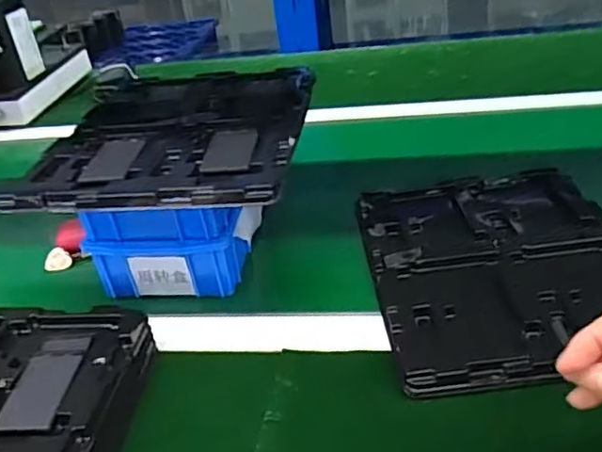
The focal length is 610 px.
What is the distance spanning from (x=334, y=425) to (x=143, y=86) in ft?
1.434

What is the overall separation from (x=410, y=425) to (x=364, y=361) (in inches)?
2.54

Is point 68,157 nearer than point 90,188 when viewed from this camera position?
No

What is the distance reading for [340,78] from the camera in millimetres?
1078

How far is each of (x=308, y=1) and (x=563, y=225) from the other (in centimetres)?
232.3

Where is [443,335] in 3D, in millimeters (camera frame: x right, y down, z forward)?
(108, 83, 462)

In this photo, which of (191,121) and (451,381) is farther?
(191,121)

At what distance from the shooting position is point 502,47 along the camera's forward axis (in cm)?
122.6

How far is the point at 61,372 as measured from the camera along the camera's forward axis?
1.387 feet

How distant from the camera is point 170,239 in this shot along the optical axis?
1.721 ft

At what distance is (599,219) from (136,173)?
41.6 centimetres

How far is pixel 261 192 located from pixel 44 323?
20.5cm

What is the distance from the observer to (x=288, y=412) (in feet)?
1.404

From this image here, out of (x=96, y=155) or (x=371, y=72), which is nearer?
(x=96, y=155)

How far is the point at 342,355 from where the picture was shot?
1.518ft

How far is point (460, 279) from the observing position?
51.1cm

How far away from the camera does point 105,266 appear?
0.546 m

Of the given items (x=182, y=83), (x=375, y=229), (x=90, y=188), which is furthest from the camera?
(x=182, y=83)

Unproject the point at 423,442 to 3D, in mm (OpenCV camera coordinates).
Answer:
(78, 137, 389)

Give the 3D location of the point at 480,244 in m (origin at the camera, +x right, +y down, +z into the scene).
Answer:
(0.165, 0.017, 0.563)

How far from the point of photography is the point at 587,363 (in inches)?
11.77

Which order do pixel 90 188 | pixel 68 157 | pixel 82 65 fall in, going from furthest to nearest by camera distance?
1. pixel 82 65
2. pixel 68 157
3. pixel 90 188

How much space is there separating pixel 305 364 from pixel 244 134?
0.652ft
